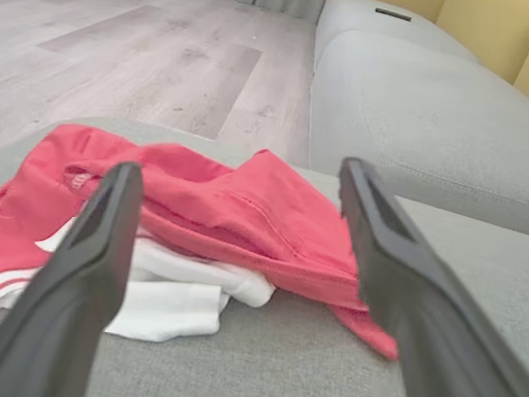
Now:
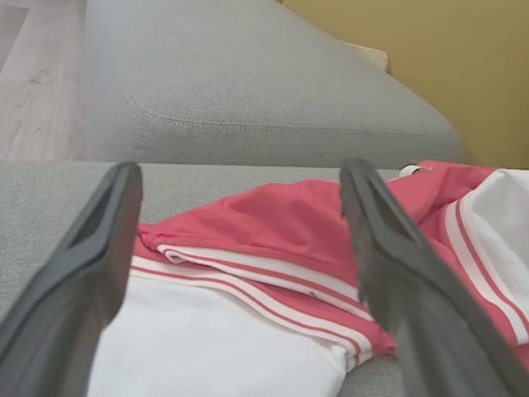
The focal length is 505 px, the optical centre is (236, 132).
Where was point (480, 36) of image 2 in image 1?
out of view
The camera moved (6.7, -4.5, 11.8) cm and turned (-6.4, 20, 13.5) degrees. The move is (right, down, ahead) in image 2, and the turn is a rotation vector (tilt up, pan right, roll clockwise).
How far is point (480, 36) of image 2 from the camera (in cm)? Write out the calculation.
In image 1: out of view, so can't triangulate
Depth ≈ 85.1 cm
